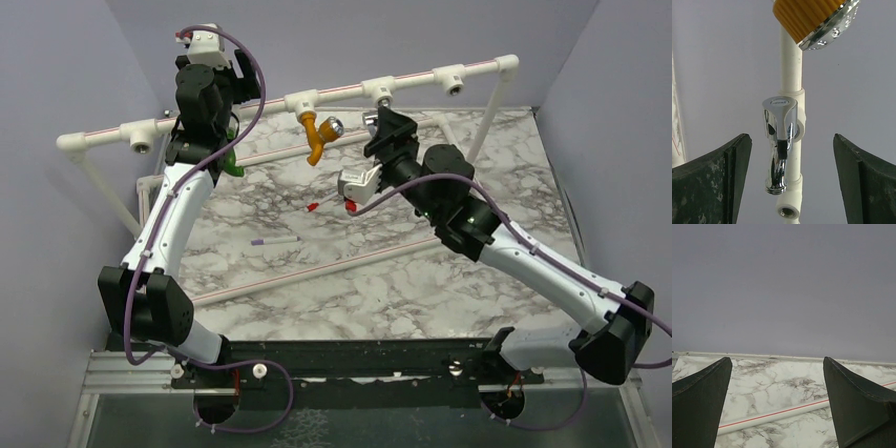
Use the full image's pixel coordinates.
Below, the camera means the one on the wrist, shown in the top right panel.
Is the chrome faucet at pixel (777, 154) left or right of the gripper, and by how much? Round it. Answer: left by 1 cm
